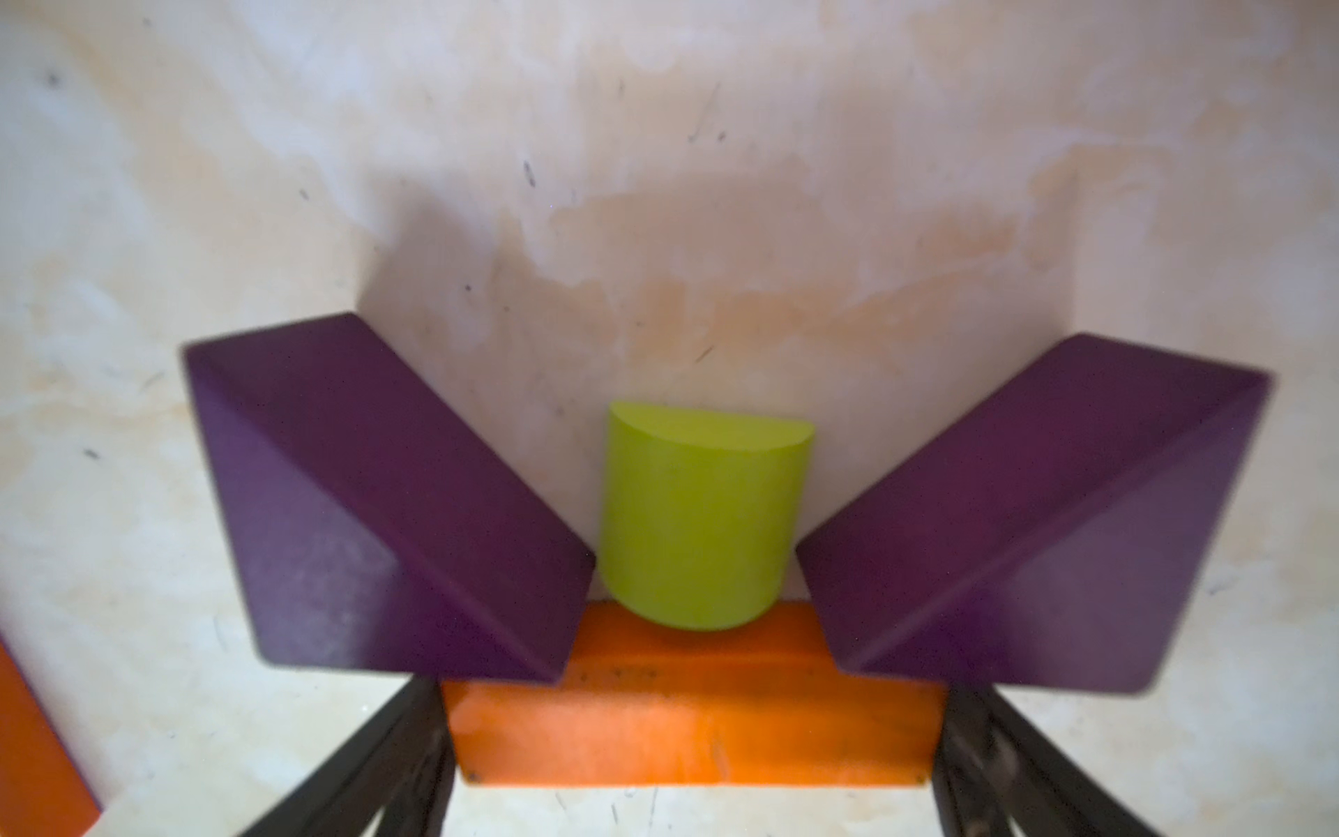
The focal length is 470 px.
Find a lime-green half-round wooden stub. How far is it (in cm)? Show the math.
Position in the image: (694, 513)
Edge pixels: (602, 510), (793, 530)
Size in the image = √((793 − 602)² + (530 − 510)²) = 192 px
Actual size ≈ 3.1 cm
Depth = focal length × actual size ÷ size in the image = 470 × 3.1 ÷ 192 = 7.6 cm
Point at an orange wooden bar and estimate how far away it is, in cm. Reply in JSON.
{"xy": [689, 725], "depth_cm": 8.1}
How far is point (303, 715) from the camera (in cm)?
10.5
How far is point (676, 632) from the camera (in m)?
0.082
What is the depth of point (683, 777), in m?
0.084
